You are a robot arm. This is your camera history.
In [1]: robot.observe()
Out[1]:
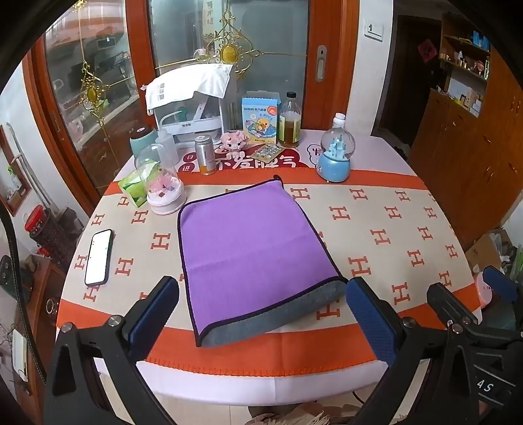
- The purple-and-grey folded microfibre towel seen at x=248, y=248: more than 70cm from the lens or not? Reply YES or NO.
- NO
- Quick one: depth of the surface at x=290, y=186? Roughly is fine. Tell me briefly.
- I'd say 54cm.
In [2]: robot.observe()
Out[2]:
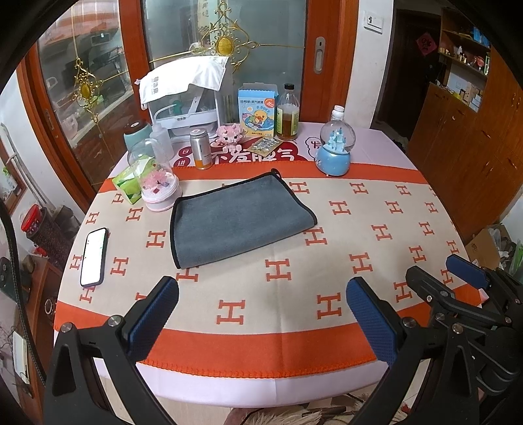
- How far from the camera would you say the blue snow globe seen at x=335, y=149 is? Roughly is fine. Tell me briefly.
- It's 49cm away.
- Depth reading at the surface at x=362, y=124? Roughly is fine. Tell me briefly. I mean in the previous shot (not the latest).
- It's 77cm away.
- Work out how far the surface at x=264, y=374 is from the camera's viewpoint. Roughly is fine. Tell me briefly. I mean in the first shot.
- Looks like 26cm.
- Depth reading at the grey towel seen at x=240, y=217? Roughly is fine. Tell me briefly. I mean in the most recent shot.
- Estimated at 43cm.
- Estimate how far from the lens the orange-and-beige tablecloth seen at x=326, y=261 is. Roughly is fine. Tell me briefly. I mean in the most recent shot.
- The orange-and-beige tablecloth seen at x=326, y=261 sits about 38cm away.
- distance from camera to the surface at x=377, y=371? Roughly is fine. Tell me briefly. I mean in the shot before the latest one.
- Approximately 24cm.
